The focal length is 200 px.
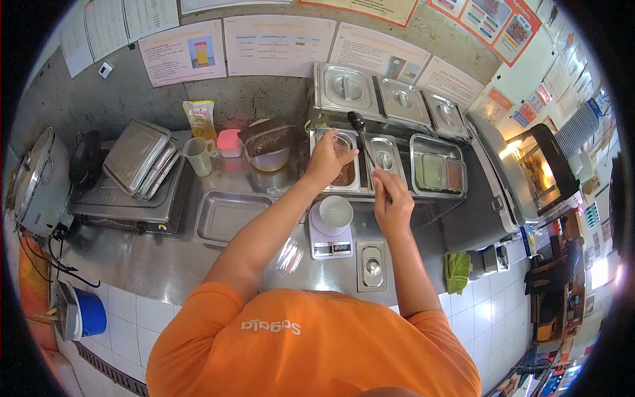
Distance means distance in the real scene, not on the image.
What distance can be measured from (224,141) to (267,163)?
0.19 metres

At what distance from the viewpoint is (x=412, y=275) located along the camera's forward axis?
34.5 cm

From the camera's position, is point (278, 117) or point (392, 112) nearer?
point (392, 112)

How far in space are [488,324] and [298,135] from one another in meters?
2.70

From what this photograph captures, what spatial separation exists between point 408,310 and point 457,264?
560mm

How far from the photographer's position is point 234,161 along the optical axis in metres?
0.79

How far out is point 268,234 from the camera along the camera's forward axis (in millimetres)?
359

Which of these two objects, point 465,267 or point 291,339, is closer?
point 291,339

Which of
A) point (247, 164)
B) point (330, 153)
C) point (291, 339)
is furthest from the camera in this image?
point (247, 164)

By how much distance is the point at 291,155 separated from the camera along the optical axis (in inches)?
30.99

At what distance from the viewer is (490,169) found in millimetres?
515

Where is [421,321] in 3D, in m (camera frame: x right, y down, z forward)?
(0.200, 0.222, 0.299)

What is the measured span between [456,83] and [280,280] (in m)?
0.93

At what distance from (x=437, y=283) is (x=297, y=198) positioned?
725 mm

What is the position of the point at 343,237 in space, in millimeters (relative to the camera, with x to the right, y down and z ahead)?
(94, 112, 664)

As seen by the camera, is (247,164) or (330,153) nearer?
(330,153)

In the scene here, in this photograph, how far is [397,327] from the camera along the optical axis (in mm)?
234

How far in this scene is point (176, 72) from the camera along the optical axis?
0.44 meters

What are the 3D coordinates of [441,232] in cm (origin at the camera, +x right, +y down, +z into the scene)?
(56.0, 13.0, 77.4)

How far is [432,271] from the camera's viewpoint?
75.9 centimetres

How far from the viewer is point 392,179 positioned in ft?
1.06

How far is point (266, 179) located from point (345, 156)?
20.10 inches

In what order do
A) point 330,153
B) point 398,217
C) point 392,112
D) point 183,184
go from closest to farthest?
point 398,217
point 330,153
point 392,112
point 183,184
